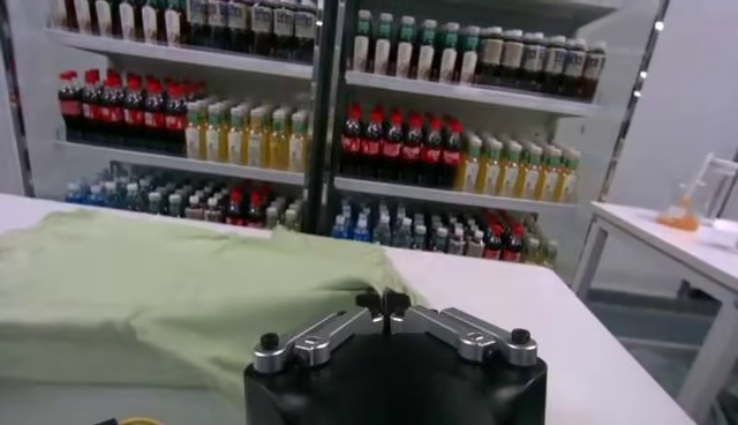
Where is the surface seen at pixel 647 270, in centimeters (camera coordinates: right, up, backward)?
(155.8, -30.4, -215.5)

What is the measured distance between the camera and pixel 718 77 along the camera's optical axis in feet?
6.033

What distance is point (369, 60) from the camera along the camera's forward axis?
1.302 meters

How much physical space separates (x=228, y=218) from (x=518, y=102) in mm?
1096

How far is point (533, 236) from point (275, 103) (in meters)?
1.142

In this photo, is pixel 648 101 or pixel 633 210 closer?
pixel 633 210

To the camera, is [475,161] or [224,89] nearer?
[475,161]

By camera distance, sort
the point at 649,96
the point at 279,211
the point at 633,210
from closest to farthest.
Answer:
the point at 633,210 → the point at 279,211 → the point at 649,96

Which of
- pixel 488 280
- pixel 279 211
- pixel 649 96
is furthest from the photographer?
pixel 649 96

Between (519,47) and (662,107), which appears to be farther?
(662,107)

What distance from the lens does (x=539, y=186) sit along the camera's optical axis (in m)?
1.368

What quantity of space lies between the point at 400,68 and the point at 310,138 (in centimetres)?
39.1

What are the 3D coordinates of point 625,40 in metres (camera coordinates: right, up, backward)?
(0.813, 0.566, -1.221)

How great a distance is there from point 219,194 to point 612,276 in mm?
2119

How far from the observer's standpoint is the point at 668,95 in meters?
1.832

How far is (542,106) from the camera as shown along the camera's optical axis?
1.294 metres

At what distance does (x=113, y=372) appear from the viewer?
1.078 feet

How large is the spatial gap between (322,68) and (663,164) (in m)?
1.820

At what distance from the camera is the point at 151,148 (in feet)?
4.428

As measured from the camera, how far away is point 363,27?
1.260 m

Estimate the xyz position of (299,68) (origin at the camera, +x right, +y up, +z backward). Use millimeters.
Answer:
(-245, 490, -1262)

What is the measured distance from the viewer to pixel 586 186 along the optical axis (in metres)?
1.343

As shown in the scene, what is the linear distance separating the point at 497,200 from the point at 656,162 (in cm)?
117.9
